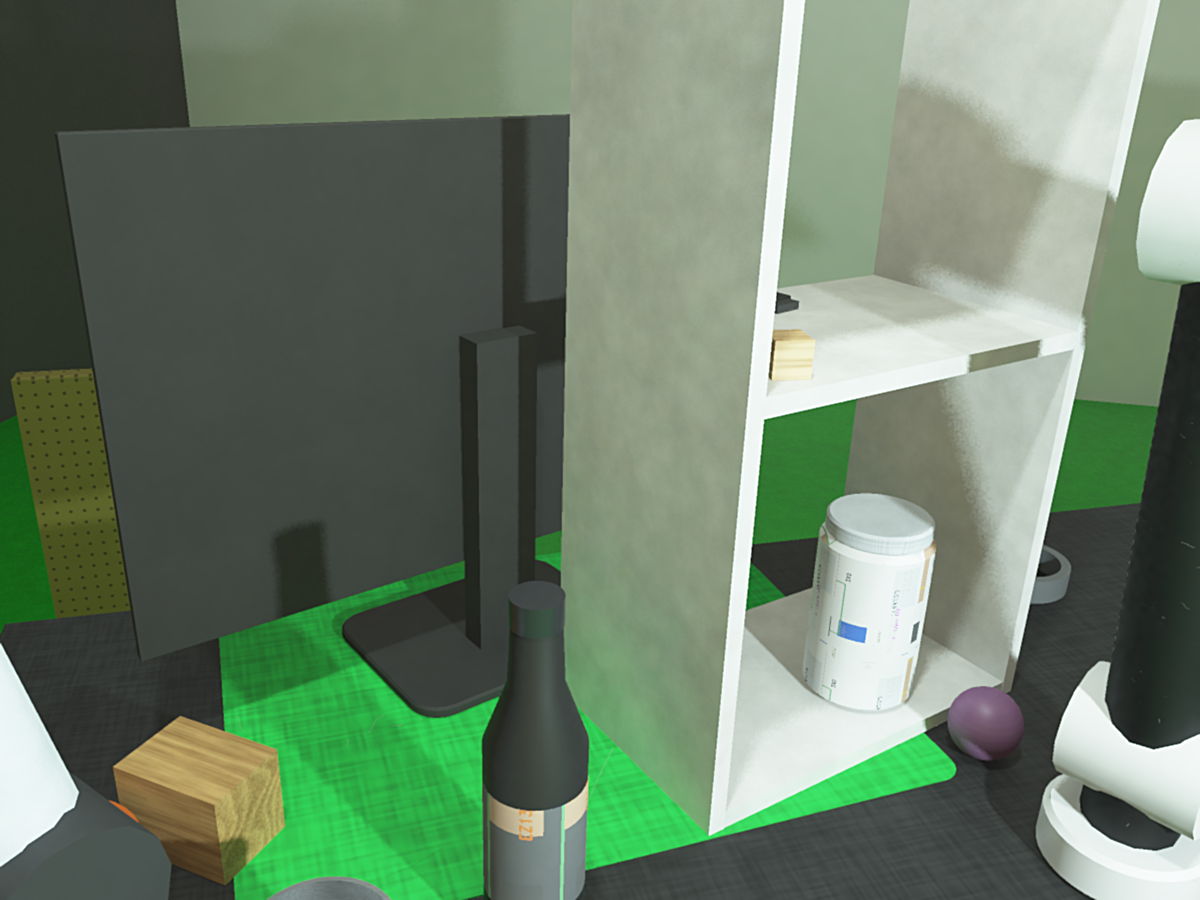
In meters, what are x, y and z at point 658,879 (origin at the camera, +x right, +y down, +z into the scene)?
(0.038, 0.276, 0.678)

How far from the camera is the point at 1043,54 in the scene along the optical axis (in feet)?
2.419

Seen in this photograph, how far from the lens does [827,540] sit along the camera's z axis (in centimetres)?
80.0

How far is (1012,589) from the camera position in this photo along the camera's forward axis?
84.4 centimetres

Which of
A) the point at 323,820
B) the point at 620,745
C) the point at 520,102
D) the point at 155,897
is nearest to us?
the point at 155,897

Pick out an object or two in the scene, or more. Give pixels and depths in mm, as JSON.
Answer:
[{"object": "monitor", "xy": [330, 376], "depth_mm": 754}, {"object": "bottle", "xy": [535, 761], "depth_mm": 559}]

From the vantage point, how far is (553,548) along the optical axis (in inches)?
105.63

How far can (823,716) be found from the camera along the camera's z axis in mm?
819

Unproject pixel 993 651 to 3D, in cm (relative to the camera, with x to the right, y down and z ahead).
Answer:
(32.5, 16.7, 87.2)

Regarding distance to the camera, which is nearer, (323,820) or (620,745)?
(323,820)

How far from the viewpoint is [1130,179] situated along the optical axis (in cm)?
359.1

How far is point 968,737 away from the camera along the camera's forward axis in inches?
30.62

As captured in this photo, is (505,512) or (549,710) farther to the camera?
(505,512)

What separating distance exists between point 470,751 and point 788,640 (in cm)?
29.8

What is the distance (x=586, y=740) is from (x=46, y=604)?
2.171 meters

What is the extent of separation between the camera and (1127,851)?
0.665m

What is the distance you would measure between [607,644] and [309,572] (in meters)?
0.231

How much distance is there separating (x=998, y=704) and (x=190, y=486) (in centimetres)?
59.8
